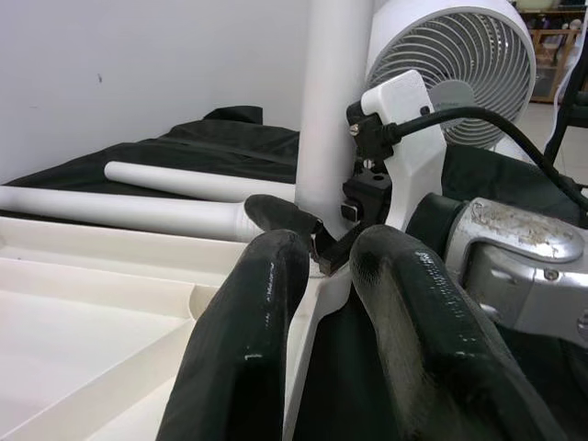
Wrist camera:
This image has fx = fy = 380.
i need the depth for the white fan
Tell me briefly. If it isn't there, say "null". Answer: Estimated at 44.4 cm.
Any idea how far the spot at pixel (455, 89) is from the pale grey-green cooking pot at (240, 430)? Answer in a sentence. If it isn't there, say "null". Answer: null
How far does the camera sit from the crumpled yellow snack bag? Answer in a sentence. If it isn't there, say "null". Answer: null
